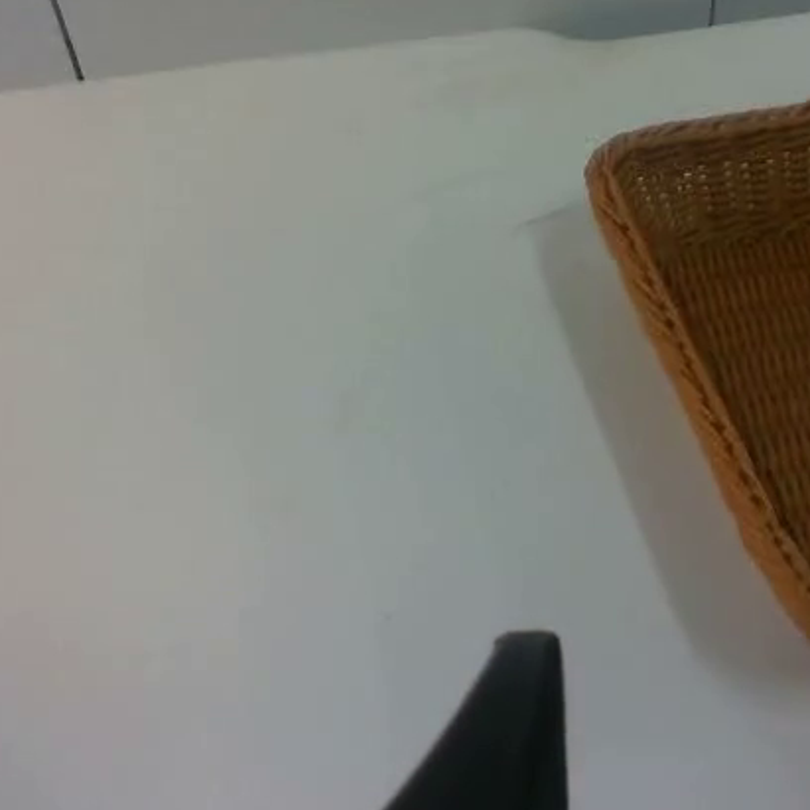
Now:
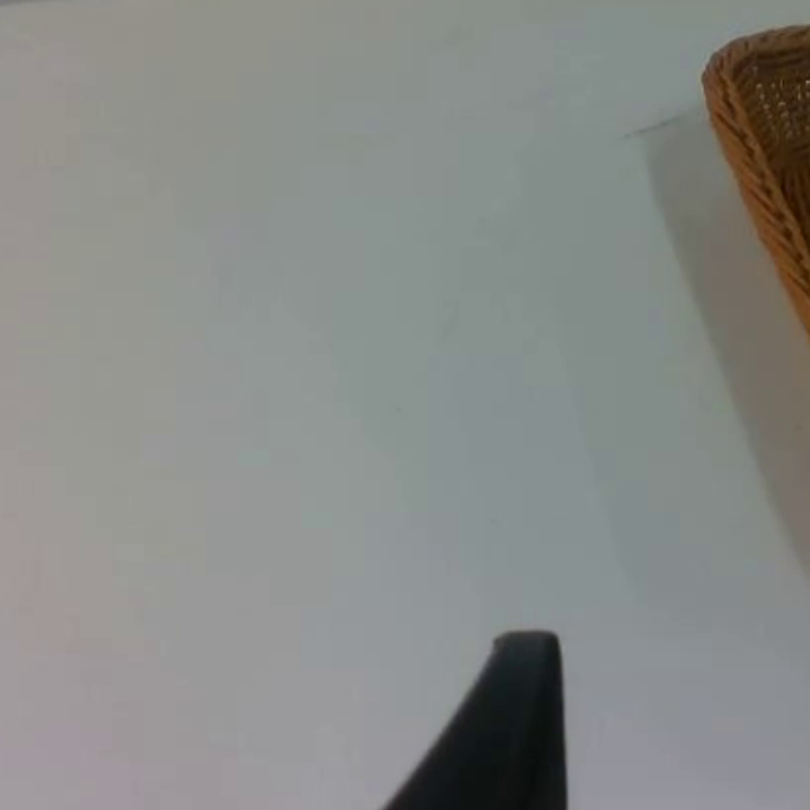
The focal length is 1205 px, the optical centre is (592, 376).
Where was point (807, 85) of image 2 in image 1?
[686, 177]
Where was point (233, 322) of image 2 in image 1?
[117, 424]
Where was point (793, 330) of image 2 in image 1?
[679, 414]
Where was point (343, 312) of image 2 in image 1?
[231, 410]
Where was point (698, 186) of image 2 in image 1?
[585, 275]
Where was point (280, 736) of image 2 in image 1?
out of view
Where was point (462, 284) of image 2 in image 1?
[352, 378]
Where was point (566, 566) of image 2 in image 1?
[458, 661]
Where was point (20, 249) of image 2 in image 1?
out of view
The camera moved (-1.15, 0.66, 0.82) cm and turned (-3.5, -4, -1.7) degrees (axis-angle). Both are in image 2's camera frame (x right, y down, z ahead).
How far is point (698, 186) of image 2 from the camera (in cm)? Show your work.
Same point in image 1: (585, 275)
Lens distortion: small
With the camera's turn undone = (585, 275) rotated by (3.5, 4, 1.7) degrees = (674, 201)
Parallax in x = 674 - 698 = -24 px
Pixels from centre = 674 - 592 = 82 px
Depth = (focal length * move right - pixels from centre * move ahead) / parallax = (1205 * (-1.15) - 82 * 0.82) / (-24) = (-1385.75 - 67.24) / (-24) = -1452.99 / (-24) = 60.5 cm
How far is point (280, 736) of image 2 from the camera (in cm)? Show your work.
Same point in image 1: out of view, so can't triangulate
Depth by eye: about 42.6 cm
